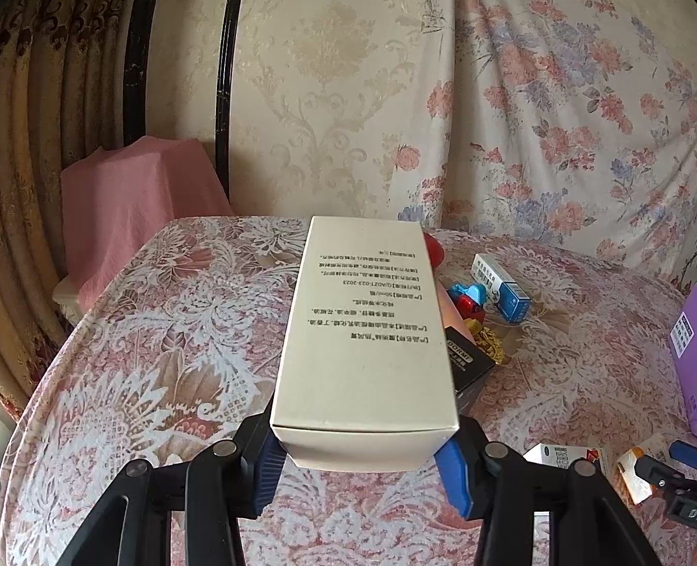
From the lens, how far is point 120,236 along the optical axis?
55.7 cm

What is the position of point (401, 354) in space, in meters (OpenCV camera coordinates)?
(0.015, 0.020, 0.085)

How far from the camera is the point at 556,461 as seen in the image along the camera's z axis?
0.480ft

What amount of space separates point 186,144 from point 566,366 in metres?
0.838

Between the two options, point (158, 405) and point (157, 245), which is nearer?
point (158, 405)

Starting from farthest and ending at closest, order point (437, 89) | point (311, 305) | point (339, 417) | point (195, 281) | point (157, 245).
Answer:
point (437, 89)
point (157, 245)
point (195, 281)
point (311, 305)
point (339, 417)

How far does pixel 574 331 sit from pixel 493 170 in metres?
0.505

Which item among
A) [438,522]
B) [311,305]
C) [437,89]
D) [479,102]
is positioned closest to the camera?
[311,305]

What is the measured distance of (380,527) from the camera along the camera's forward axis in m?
0.148

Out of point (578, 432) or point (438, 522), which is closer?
point (438, 522)

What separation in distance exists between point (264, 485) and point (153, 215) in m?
0.663

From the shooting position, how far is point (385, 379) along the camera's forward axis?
0.079m

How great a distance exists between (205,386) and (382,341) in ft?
0.654

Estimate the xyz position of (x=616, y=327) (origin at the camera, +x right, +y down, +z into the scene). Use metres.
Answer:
(0.401, 0.057, 0.337)

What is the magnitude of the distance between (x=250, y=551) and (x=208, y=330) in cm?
20.6

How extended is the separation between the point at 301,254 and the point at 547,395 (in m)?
0.344

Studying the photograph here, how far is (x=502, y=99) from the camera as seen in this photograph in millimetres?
586

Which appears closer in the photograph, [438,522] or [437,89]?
[438,522]

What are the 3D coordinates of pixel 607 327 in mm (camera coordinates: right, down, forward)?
(375, 56, 336)

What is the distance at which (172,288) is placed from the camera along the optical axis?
332 mm

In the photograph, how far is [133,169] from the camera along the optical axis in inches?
20.67

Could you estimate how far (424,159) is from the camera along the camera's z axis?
2.108ft

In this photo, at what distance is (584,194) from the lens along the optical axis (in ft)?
2.246
